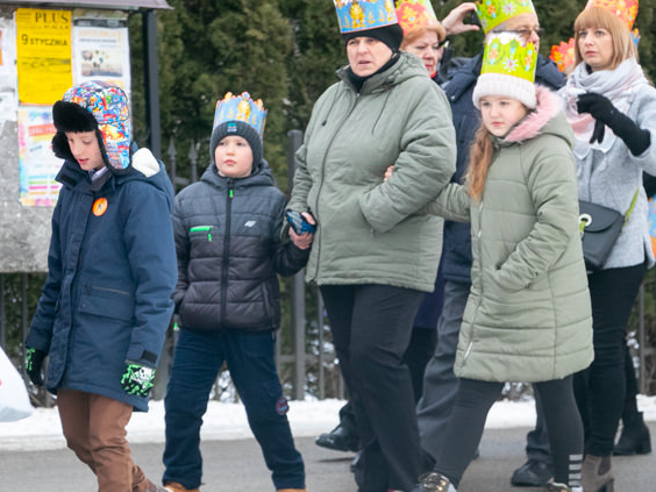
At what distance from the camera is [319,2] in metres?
20.3

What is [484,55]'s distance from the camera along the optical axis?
1236 centimetres

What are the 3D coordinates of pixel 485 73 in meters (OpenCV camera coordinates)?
(0.60, -0.66, 11.84)

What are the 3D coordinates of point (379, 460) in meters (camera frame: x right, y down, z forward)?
(0.20, 0.84, 12.21)

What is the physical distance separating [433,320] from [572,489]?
2957 millimetres

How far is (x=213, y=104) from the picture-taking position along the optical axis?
1935 cm

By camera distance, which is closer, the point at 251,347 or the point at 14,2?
the point at 251,347

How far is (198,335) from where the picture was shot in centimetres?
1277

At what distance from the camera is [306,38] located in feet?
67.2

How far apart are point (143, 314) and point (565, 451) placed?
220 centimetres

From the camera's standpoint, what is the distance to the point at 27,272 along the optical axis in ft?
58.9

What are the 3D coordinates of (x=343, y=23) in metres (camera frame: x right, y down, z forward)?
(0.06, -0.87, 12.25)

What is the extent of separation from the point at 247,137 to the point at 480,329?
186cm

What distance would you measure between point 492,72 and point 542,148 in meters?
0.45

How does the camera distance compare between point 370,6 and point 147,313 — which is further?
point 370,6

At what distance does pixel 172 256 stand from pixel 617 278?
3.27m

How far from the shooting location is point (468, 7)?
1495 cm

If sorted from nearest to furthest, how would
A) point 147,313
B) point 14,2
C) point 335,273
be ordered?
1. point 147,313
2. point 335,273
3. point 14,2

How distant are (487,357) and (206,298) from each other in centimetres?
167

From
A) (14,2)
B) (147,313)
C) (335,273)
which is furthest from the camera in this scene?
(14,2)

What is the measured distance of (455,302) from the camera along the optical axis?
14084 mm

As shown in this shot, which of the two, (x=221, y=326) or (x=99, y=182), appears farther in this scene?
(x=221, y=326)

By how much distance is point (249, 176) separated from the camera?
12933 millimetres
